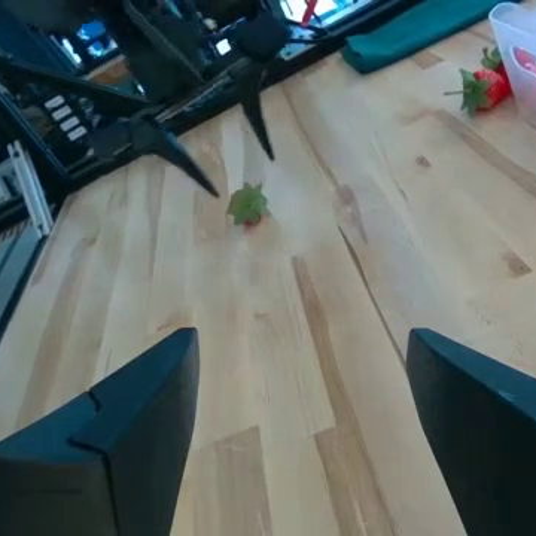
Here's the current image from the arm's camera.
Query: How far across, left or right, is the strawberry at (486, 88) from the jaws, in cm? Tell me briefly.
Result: Something like 16.2 cm to the right.
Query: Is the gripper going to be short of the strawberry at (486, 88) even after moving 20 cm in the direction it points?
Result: yes
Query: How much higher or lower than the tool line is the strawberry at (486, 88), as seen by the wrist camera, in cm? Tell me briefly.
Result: Approximately 5.5 cm up.
